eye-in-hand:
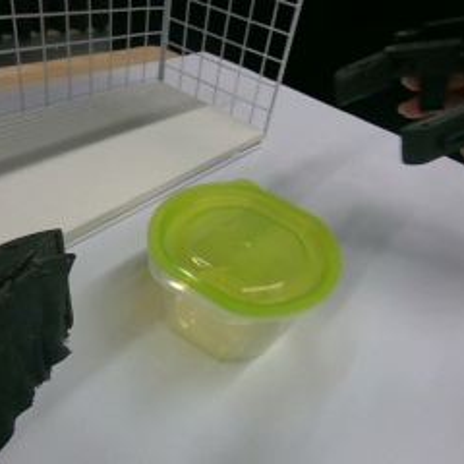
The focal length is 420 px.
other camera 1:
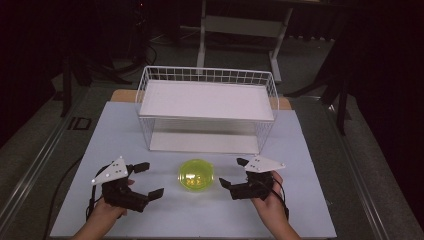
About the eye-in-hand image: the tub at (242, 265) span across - 10.2 centimeters
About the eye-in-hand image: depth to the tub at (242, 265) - 22.5 centimeters
